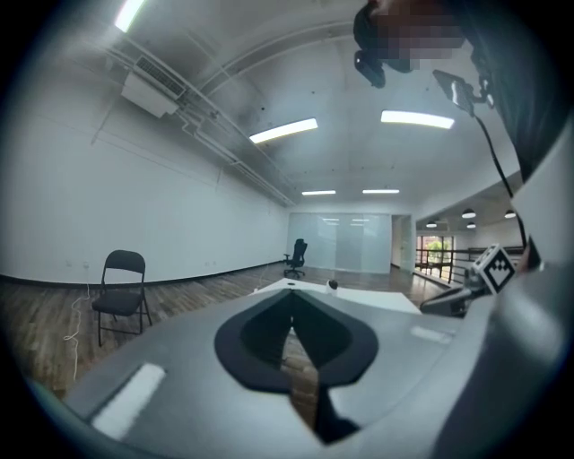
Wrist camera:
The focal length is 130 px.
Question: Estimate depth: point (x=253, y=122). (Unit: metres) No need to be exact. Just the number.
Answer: 2.4

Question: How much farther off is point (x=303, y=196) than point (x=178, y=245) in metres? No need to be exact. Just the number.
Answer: 3.5

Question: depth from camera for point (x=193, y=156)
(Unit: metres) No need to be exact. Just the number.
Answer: 2.1

